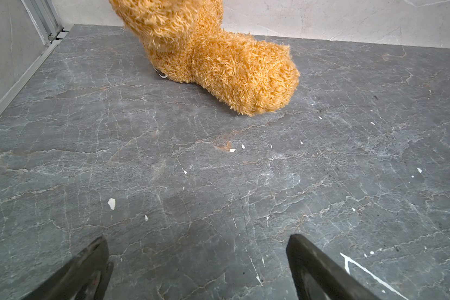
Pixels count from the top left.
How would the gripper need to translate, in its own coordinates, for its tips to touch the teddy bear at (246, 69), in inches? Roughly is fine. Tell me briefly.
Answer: Looks like 2 inches right, 3 inches up and 5 inches forward.
